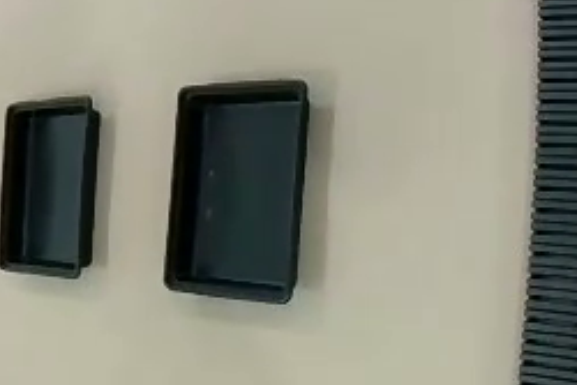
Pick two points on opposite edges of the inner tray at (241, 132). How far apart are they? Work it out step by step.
Physical span ≈ 19.1 cm
Edge pixels: (228, 299), (245, 83)
Span in pixels = √((245 - 228)² + (299 - 83)²) = 217 px
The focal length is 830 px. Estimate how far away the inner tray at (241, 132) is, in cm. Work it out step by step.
Distance = focal length · physical span / span in pixels = 830 · 19.1 / 217 = 73.1 cm
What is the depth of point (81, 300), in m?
0.877
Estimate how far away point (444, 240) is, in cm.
63.5
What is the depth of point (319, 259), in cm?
70.1
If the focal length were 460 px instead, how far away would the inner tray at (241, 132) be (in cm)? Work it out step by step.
Distance = focal length · physical span / span in pixels = 460 · 19.1 / 217 = 40.5 cm
